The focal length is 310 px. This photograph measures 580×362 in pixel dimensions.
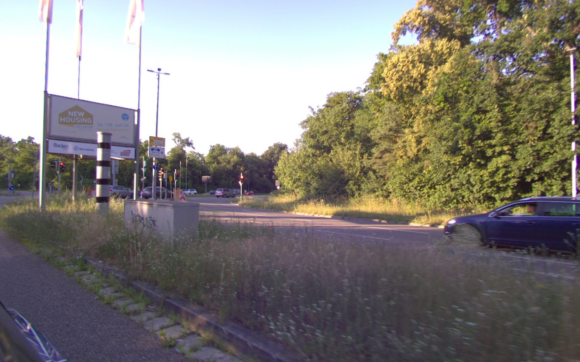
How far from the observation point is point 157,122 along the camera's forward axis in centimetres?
3488

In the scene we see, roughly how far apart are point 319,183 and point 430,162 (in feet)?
33.2

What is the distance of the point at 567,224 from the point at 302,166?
93.5 ft

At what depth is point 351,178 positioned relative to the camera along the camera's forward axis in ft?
93.1

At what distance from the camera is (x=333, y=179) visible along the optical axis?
97.4 ft

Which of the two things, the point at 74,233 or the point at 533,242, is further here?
the point at 533,242

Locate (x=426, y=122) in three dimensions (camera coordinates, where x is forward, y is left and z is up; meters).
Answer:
(24.58, -10.68, 4.40)

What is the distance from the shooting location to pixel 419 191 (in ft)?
76.9

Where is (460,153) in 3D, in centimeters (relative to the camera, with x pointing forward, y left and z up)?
(1911, -1030, 160)

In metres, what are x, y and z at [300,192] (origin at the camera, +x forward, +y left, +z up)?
(34.47, -1.20, -1.21)

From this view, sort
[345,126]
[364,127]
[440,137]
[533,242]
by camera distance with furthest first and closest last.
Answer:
[345,126], [364,127], [440,137], [533,242]

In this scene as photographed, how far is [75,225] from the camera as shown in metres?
7.53

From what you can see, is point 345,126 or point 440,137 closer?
point 440,137

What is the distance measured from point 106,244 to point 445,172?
779 inches

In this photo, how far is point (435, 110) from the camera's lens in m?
23.7

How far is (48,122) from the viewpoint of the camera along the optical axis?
451 inches

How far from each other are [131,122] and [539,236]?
47.6 ft

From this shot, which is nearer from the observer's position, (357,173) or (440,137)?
(440,137)

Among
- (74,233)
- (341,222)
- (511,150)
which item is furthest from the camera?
(511,150)

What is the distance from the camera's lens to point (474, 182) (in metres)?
19.0

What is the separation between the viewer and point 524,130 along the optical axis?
67.2ft

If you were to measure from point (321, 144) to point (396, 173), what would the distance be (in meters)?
12.0

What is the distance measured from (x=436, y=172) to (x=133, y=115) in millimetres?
19183
